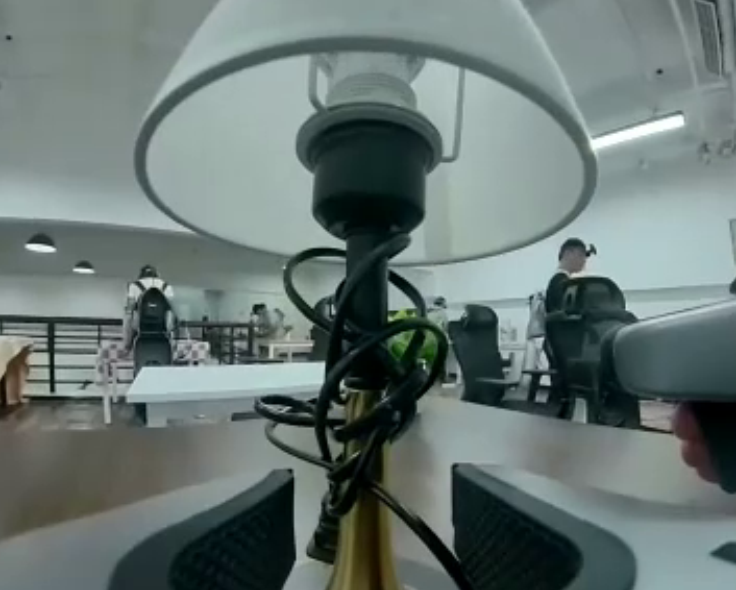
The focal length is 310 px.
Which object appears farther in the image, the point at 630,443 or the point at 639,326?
the point at 630,443

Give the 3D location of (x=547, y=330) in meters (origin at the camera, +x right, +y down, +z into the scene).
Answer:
(0.851, 0.158, 1.367)

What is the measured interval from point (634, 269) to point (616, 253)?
1.080 ft

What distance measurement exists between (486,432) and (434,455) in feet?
0.48

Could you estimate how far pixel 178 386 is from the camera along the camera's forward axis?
82.5 cm

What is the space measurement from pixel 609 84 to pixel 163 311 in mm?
4668

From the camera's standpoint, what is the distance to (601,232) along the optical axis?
365.8 cm

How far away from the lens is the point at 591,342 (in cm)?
109.7

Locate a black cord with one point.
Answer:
[361,340]

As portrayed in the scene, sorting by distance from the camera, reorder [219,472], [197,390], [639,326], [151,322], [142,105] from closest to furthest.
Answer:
[639,326]
[219,472]
[197,390]
[151,322]
[142,105]

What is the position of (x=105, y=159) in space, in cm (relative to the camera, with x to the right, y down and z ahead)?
(-314.5, -169.8, 304.7)

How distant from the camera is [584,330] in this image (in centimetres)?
112.2

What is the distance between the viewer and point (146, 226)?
11.131 ft

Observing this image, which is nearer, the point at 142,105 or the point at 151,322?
the point at 151,322

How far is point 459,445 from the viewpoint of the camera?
45.7cm

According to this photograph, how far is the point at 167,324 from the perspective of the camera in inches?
90.12

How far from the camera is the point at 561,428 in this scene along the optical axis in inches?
19.42

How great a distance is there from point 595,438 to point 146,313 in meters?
2.76
